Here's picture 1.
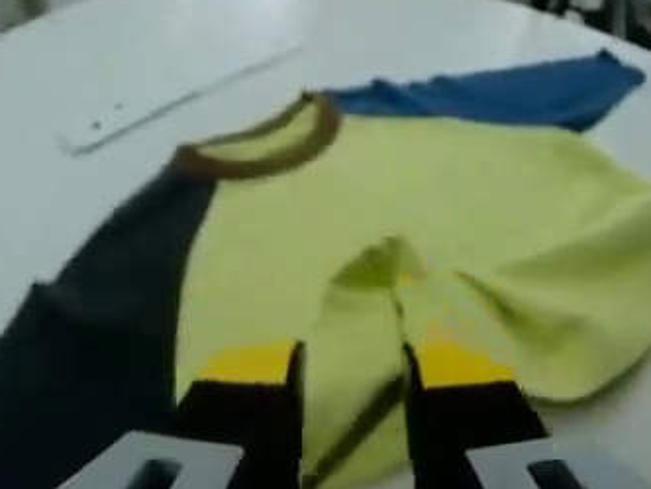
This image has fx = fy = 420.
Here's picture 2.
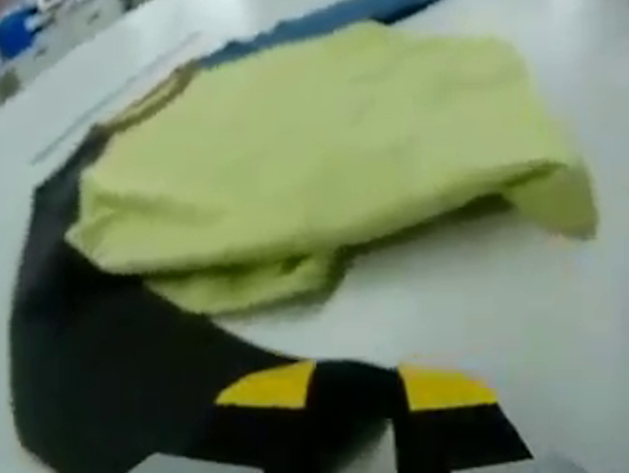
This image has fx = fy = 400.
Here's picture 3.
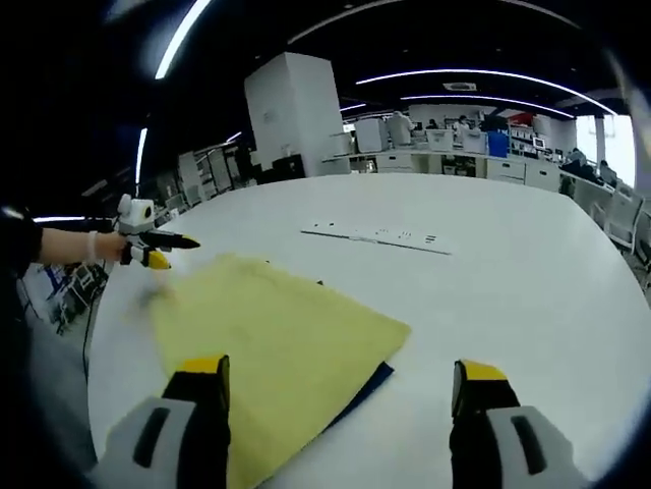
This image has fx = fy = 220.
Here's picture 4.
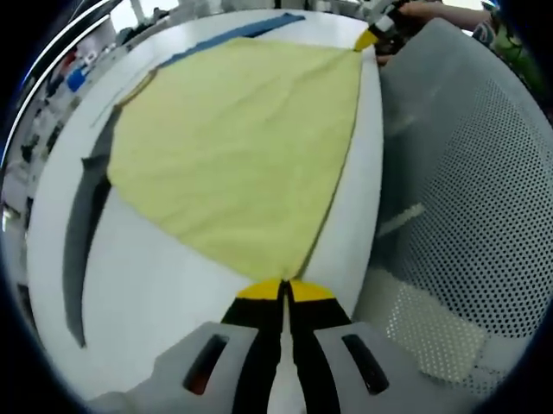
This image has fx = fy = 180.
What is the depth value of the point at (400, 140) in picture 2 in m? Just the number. 0.191
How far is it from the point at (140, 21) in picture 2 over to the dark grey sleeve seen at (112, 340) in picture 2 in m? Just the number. 0.849
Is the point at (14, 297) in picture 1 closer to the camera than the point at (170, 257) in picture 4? Nope.
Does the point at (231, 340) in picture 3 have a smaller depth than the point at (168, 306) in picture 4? Nope.
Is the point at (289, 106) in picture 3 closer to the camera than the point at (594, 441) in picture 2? Nope.
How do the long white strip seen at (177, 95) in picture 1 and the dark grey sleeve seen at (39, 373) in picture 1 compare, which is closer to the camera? dark grey sleeve
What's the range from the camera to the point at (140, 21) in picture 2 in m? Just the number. 0.760
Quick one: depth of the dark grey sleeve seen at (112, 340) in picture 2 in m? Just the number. 0.177
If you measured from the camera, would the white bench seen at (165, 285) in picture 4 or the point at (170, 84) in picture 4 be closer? white bench seen at (165, 285) in picture 4
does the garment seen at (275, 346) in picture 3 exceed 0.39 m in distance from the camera Nope.
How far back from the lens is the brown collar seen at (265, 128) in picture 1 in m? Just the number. 0.300
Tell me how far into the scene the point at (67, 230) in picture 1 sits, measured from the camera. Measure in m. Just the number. 0.234
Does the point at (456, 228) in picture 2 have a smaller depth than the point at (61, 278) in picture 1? Yep.
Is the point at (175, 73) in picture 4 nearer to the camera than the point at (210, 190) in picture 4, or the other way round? point at (210, 190) in picture 4
